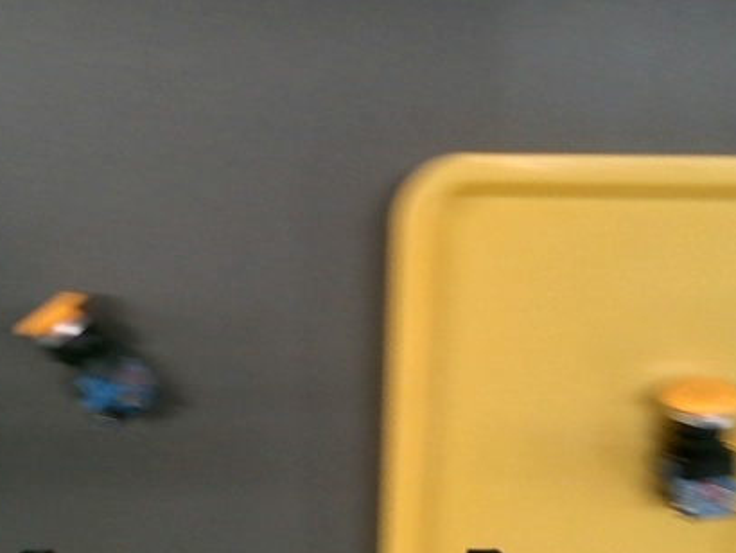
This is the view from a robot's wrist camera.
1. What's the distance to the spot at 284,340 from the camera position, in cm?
41.5
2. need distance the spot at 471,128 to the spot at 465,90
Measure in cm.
2.0
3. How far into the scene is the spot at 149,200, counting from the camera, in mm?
398
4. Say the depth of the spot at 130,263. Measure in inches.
15.9
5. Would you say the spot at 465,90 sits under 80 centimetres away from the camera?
yes
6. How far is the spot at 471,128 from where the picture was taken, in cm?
39.6
